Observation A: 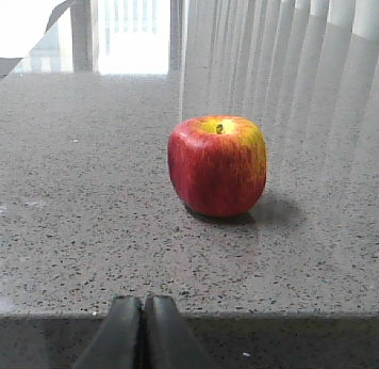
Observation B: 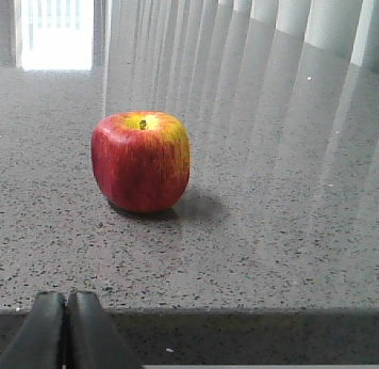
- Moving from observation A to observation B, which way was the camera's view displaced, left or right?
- Right
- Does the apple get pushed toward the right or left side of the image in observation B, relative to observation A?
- Left
